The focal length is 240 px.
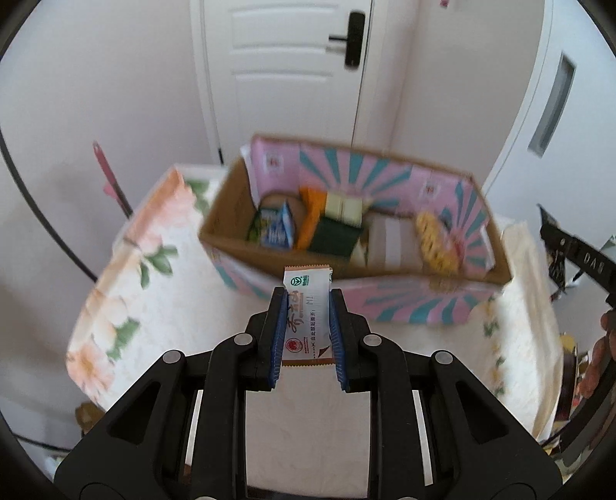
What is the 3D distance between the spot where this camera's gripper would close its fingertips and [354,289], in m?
0.088

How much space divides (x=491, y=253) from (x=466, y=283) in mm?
78

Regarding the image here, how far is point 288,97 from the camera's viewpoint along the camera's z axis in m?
0.987

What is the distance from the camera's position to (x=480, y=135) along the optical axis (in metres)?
0.324

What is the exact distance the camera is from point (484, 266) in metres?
0.219

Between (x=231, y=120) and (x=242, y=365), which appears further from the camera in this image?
(x=231, y=120)

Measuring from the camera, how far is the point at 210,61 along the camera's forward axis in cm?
85.1

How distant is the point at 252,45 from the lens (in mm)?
795

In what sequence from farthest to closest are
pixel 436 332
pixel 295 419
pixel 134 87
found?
pixel 134 87 → pixel 436 332 → pixel 295 419

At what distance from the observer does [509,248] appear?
31.4 cm

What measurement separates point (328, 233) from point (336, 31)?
0.957 metres

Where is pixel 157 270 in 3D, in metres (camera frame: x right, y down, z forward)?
(-0.209, 0.051, 0.277)

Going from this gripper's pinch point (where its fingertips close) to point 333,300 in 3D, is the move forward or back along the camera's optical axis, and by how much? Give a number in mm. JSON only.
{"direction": "back", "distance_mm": 24}

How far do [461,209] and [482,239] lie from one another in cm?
7.4

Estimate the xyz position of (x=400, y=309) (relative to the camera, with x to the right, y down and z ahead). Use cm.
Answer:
(10.1, 8.3, 23.9)

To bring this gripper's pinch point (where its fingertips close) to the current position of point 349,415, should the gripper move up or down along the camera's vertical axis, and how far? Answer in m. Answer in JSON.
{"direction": "down", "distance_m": 0.146}

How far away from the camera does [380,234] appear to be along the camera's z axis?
11.11 inches

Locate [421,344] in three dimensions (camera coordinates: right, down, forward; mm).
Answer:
(132, 128, 233)

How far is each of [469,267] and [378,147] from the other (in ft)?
3.312

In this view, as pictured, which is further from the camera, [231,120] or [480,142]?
[231,120]

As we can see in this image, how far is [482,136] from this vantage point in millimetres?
317

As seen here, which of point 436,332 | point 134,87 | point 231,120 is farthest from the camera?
point 231,120

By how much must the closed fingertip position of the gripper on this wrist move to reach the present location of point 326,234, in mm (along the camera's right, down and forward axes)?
(19, -34, 126)

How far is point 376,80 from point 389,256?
946 mm

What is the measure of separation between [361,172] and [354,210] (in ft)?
0.188

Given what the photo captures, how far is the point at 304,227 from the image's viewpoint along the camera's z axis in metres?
0.281

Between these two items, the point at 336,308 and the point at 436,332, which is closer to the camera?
the point at 336,308
